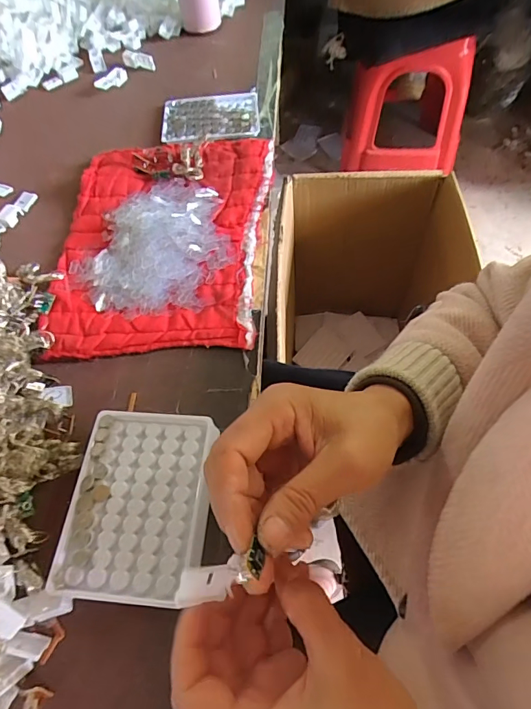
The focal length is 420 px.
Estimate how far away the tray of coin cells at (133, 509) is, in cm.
31.9
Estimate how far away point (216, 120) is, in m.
0.570
